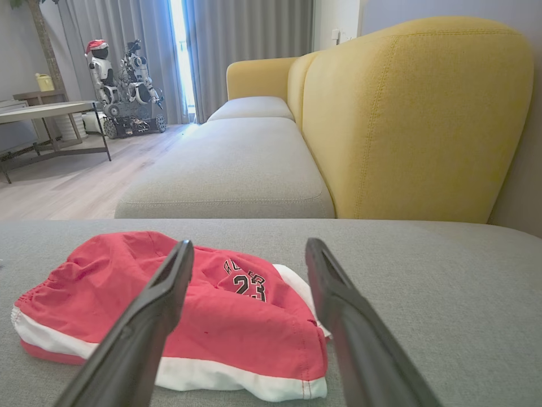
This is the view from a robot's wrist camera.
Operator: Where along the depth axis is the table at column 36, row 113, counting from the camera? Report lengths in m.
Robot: It's 1.79m away.
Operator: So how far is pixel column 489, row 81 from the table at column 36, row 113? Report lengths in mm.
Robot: roughly 2395mm
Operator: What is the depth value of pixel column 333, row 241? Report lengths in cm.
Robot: 41cm, roughly.
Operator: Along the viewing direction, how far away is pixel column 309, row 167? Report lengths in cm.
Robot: It's roughly 83cm from the lens.
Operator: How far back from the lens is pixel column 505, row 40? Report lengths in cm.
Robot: Somewhere near 49cm.
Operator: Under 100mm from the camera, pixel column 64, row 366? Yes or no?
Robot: No.
